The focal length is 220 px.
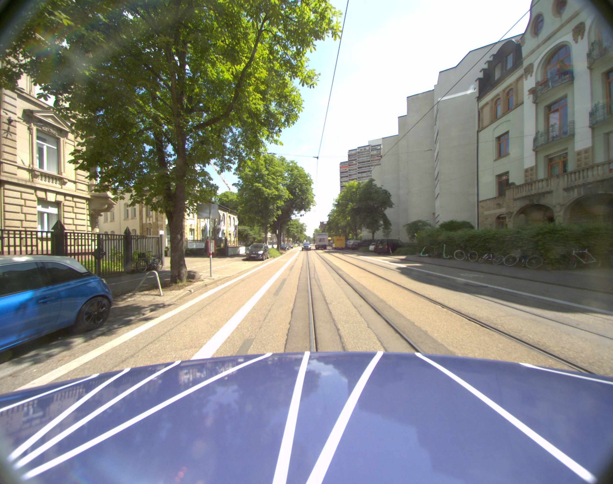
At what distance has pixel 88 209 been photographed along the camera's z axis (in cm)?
1452

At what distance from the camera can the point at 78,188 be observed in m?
13.8

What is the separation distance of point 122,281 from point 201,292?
4649mm

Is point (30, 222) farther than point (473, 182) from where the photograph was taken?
No

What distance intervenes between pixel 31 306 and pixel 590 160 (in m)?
23.4

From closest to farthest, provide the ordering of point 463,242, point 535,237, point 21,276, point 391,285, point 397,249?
point 21,276 → point 391,285 → point 535,237 → point 463,242 → point 397,249

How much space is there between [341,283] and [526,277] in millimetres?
8144

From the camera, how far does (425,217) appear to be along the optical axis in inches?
1376

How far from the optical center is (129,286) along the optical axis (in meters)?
8.55

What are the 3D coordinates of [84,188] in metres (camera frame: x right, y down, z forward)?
(-14.70, -3.67, 14.17)

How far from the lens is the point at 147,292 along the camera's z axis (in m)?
7.37

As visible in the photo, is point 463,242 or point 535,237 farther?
point 463,242

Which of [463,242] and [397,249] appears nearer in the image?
[463,242]

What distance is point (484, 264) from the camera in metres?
13.0

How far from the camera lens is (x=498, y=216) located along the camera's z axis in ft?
63.3

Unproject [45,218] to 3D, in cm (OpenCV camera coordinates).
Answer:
(-1502, -148, 1231)

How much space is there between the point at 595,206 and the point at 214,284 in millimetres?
21065

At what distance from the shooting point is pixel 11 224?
10669 millimetres

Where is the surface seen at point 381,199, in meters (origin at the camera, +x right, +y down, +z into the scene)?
(11.38, -6.89, 33.02)

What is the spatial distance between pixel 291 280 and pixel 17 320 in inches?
285

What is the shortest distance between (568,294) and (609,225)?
10906 millimetres

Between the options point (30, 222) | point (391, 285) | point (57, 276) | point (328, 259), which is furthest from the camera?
point (328, 259)

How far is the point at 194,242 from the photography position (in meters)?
23.5
